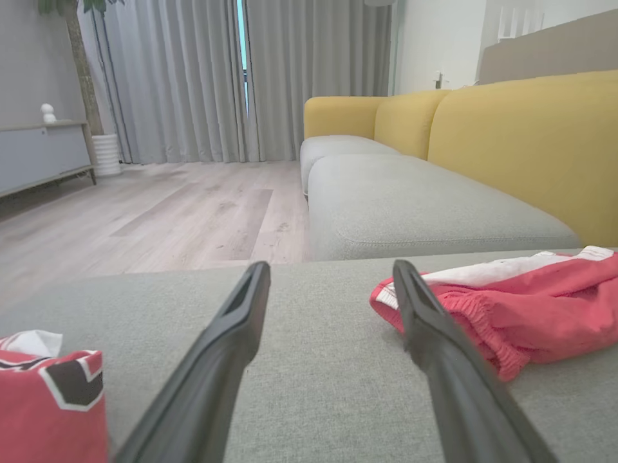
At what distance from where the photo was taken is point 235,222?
1723 millimetres

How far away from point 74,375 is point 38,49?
3367mm

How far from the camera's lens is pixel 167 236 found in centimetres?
156.3

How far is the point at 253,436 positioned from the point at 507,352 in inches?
7.26

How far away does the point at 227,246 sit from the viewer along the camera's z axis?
143.0 centimetres

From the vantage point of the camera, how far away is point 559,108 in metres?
0.752

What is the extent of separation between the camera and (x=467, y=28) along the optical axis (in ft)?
5.719

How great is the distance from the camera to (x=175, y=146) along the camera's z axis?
3.571 meters

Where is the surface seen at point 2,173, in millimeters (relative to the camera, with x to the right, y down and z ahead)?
(-1675, -316, 1770)

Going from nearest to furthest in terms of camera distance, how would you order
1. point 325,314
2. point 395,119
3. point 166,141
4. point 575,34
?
point 325,314 → point 575,34 → point 395,119 → point 166,141

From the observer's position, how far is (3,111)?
218.8cm

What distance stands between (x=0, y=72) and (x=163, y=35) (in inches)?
58.80

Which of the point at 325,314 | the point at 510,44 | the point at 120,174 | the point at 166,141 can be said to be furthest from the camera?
the point at 166,141

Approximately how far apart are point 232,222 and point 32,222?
111.4 centimetres

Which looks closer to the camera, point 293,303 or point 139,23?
point 293,303

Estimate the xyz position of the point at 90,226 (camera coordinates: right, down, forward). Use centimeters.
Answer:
(-115.9, -2.8, 172.6)

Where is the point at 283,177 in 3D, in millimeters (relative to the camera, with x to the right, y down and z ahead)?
(-213, -460, 2752)

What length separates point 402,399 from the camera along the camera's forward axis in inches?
8.38

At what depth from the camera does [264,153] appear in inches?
142.66

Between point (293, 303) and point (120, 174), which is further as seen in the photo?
point (120, 174)

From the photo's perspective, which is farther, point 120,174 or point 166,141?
point 166,141

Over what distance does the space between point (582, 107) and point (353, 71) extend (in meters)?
3.014

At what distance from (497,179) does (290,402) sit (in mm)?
1047
